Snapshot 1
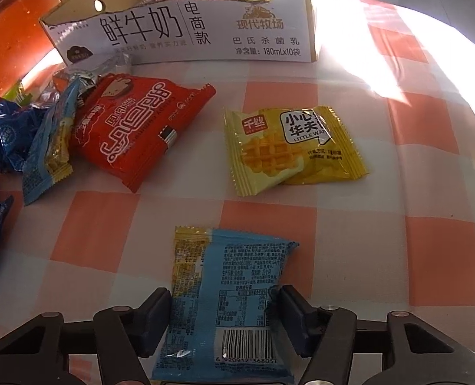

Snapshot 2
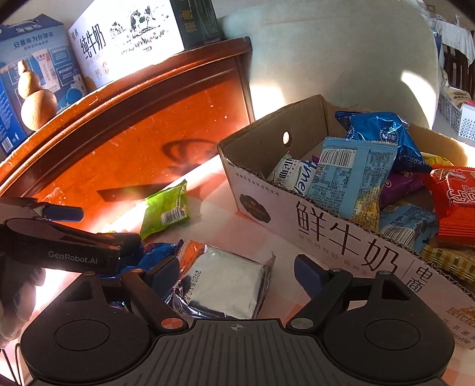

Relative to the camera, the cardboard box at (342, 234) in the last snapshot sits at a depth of 0.13 m.
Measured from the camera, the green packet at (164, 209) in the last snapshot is 0.26 m away.
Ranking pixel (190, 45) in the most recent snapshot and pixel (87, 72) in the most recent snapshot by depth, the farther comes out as pixel (87, 72) in the most recent snapshot.
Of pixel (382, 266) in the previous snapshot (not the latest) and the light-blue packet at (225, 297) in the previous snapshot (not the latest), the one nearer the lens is the light-blue packet at (225, 297) in the previous snapshot (not the latest).
